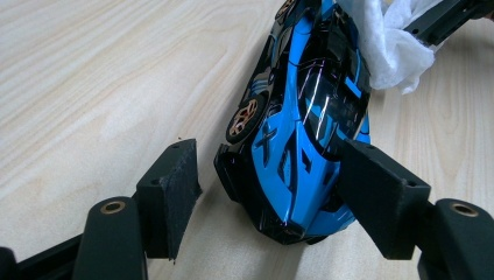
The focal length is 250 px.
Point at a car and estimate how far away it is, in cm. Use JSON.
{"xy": [301, 113], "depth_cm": 8.6}
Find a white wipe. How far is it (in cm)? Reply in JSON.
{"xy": [399, 57], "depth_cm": 13.0}
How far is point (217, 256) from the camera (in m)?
0.106
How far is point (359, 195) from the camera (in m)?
0.079
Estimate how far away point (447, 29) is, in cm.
13.6
